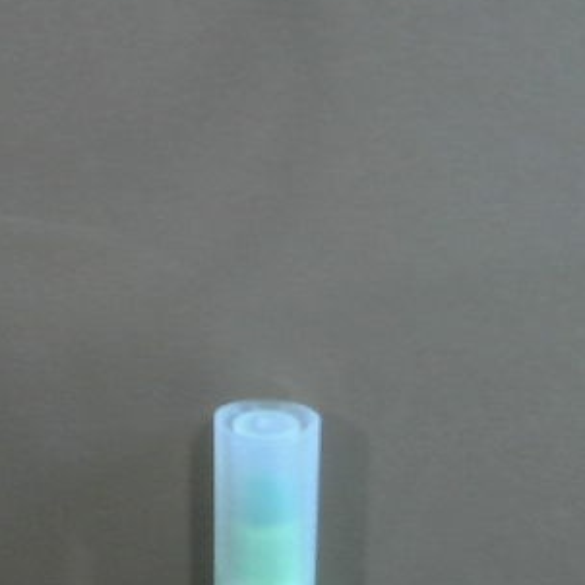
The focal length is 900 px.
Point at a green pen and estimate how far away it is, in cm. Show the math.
Location: (266, 442)
Edge pixels: (215, 557), (314, 557)
Size in the image = 314 - 215 = 99 px
Physical size ≈ 1.5 cm
Distance = focal length · physical size / size in the image = 900 · 1.5 / 99 = 13.6 cm
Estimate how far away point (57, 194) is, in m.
0.136
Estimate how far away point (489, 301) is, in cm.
14.0
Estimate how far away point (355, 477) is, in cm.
14.6
